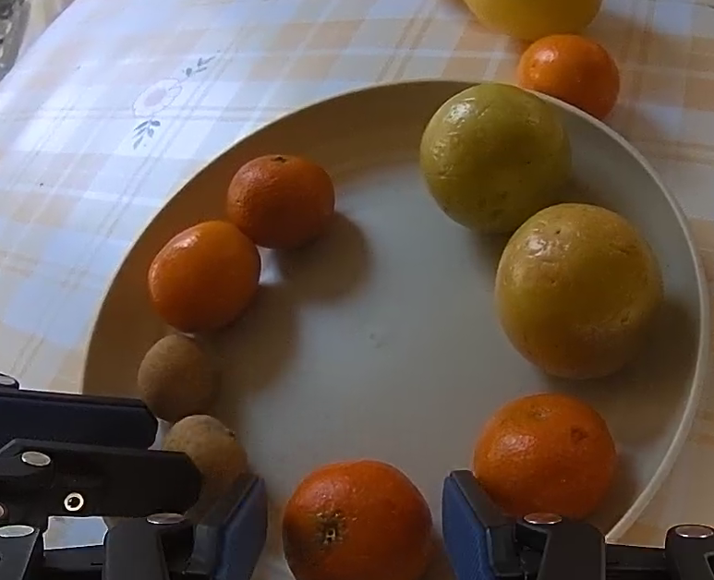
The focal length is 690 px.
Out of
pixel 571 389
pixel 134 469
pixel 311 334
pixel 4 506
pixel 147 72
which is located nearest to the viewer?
pixel 4 506

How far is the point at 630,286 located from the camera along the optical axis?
0.163 m

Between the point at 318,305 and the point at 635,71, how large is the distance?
162 millimetres

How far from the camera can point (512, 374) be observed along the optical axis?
0.198 metres

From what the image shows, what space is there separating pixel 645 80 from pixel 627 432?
159 millimetres

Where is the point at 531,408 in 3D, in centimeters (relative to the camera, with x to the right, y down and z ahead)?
(4.2, 2.9, 16.3)

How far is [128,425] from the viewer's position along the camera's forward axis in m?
0.192

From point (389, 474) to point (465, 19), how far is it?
0.237 meters

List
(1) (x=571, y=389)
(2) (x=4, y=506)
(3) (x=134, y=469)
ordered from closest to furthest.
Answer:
(2) (x=4, y=506)
(3) (x=134, y=469)
(1) (x=571, y=389)

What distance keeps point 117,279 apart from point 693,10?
273mm

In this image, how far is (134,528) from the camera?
0.300 ft

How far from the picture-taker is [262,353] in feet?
0.761

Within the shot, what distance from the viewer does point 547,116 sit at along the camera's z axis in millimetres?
202

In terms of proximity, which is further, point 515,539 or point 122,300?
point 122,300

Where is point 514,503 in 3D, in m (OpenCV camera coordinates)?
(0.037, 0.050, 0.153)

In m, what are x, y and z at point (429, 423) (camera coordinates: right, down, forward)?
(0.021, 0.039, 0.199)

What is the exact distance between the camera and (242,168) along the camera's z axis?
0.246 m

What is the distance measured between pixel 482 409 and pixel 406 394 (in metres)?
0.024

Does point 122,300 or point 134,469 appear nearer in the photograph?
point 134,469

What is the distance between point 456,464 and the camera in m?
0.188

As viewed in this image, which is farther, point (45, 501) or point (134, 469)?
point (134, 469)

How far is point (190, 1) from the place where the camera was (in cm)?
42.2

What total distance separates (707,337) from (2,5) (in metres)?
0.679
